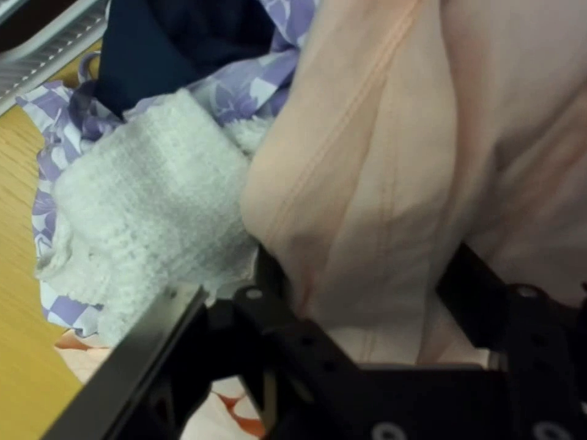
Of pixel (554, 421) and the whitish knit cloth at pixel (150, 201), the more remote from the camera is the whitish knit cloth at pixel (150, 201).
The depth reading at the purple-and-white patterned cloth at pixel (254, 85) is 15 cm.
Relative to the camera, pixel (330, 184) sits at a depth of 13 cm.
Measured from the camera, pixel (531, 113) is 14 cm away.
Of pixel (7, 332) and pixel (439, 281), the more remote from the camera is pixel (7, 332).
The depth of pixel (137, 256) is 15 cm.
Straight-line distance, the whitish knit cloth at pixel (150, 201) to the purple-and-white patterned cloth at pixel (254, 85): 5 cm.
